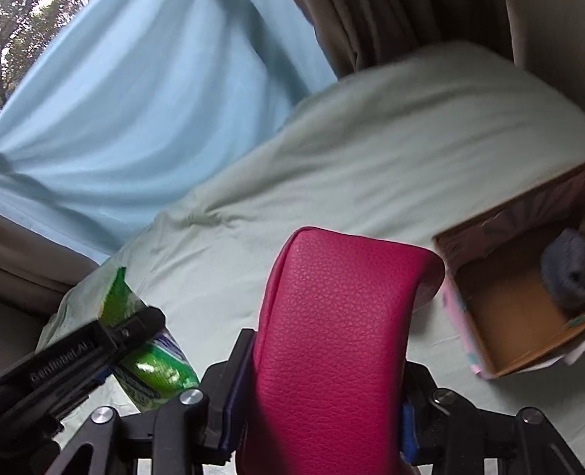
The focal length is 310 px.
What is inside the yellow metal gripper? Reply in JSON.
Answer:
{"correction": "The gripper is black, not yellow", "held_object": "a dark pink or red item"}
How much further from the lens than the pink leather pouch located at (334, 359) is the open cardboard box located at (505, 318) (centimetres)? Format: JSON
Answer:
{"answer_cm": 23.1}
What's the distance to the light blue curtain located at (122, 107) from the camera position (centimetres)? Format: JSON
Answer:
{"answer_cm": 76.6}
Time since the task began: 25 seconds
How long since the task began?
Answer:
25 seconds
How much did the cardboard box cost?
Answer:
The photo can't show what the box cost.
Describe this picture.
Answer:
A black gripper holds a dark pink object above a pale cloth, with a green packet on the left, an open box on the right and light blue fabric behind.
